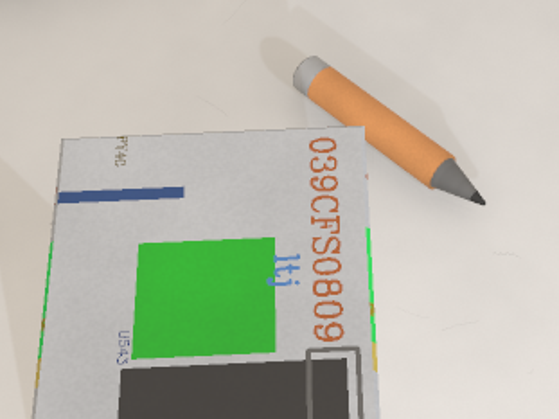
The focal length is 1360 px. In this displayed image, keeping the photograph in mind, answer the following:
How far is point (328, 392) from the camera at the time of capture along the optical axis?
0.23 m

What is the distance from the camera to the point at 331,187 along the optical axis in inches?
10.05

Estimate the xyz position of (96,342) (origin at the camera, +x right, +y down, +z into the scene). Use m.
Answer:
(-0.032, 0.023, 0.241)

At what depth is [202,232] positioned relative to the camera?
0.826 feet

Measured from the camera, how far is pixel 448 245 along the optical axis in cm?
49.1

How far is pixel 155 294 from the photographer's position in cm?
24.5

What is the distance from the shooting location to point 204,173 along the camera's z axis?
0.26 metres

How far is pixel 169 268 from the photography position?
0.814ft

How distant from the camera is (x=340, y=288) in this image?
24.3 centimetres

